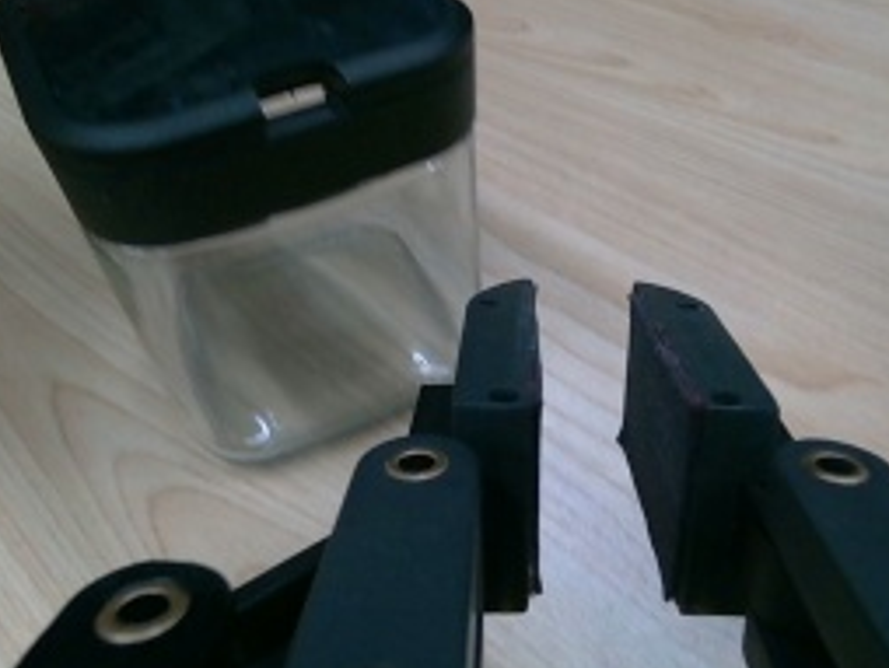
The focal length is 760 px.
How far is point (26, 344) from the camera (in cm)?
19.6
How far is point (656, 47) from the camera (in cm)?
30.4
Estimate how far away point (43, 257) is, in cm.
22.0
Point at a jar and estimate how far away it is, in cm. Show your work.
Pixel: (257, 197)
Edges: (88, 243), (472, 42)
Size in the image = √((472 − 88)² + (243 − 42)²) = 433 px
Real size ≈ 7.4 cm
Distance from the camera = focal length × real size / size in the image = 760 × 7.4 / 433 = 13.0 cm
